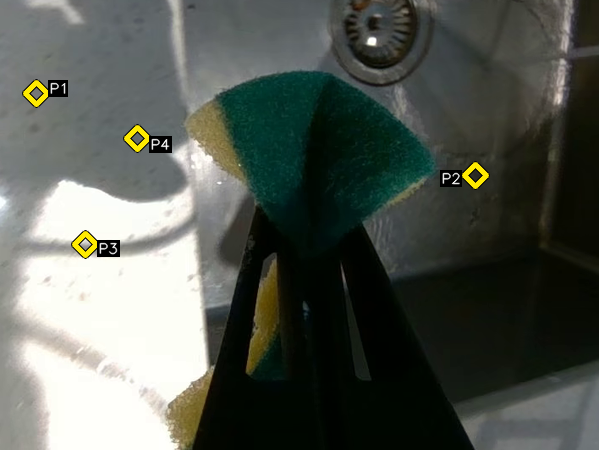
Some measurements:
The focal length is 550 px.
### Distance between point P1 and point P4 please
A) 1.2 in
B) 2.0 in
B) 2.0 in

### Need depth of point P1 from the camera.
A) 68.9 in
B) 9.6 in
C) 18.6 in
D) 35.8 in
B) 9.6 in

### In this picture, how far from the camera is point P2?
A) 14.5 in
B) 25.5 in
B) 25.5 in

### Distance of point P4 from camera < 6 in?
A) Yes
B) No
B) No

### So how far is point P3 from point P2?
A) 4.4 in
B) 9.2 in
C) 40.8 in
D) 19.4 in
D) 19.4 in

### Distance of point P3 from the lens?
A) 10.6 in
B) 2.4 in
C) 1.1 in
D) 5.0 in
A) 10.6 in

